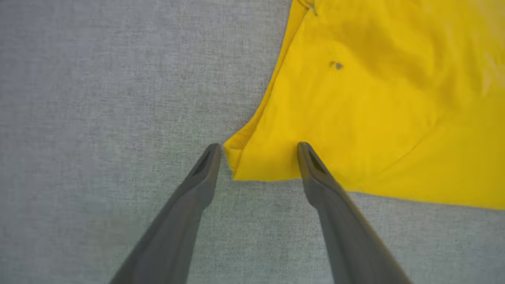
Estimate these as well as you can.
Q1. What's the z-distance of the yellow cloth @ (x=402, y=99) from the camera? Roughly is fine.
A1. Approximately 5 in.

